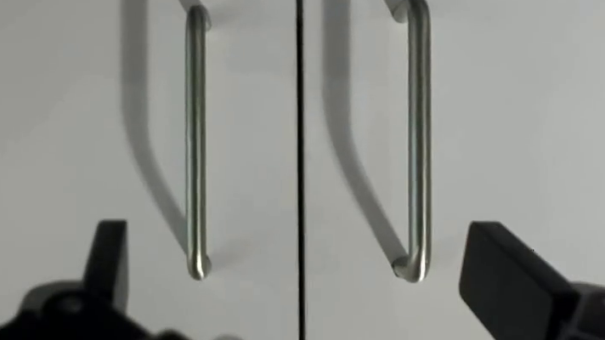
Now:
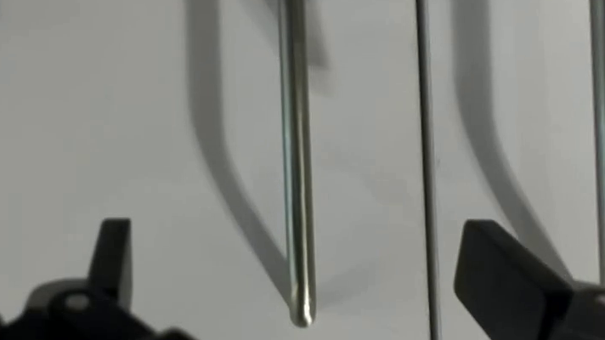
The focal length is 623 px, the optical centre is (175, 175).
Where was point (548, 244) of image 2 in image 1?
[387, 222]
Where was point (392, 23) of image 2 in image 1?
[277, 50]
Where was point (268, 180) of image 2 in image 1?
[180, 168]
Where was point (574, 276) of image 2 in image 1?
[406, 247]
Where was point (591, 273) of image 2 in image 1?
[418, 245]
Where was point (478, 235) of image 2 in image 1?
on the gripper
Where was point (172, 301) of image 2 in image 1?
hidden
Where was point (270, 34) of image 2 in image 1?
[185, 55]
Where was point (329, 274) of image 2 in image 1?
[224, 242]
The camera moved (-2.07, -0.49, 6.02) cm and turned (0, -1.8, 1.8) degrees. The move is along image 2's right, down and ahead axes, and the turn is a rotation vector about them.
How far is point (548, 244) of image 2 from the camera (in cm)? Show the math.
Same point in image 1: (387, 222)
Lens distortion: small
Without the rotation = (387, 222) rotated by (0, 1.8, -1.8) degrees = (410, 215)
Shift in x = 410 - 548 = -138 px
Pixels from centre = 410 - 175 = 235 px
Depth = (focal length · move right - pixels from centre · move ahead) / shift = (623 · (-2.07) - 235 · 6.02) / (-138) = (-1289.61 - 1414.7) / (-138) = -2704.31 / (-138) = 19.6 cm
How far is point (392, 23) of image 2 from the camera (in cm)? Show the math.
Same point in image 1: (277, 50)
Lens distortion: small
Without the rotation = (277, 50) rotated by (0, 1.8, -1.8) degrees = (293, 46)
Shift in x = 293 - 392 = -99 px
Pixels from centre = 293 - 175 = 118 px
Depth = (focal length · move right - pixels from centre · move ahead) / shift = (623 · (-2.07) - 118 · 6.02) / (-99) = (-1289.61 - 710.36) / (-99) = -1999.97 / (-99) = 20.2 cm
